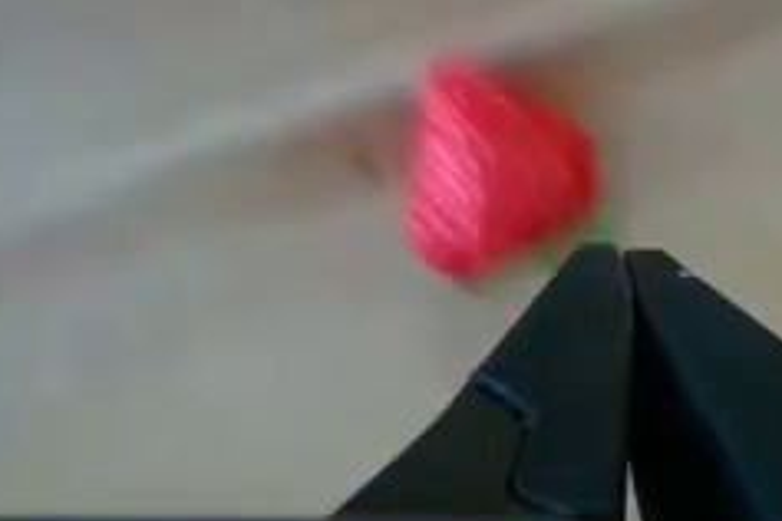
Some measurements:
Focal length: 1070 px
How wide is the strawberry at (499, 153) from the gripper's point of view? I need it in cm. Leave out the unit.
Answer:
2.9
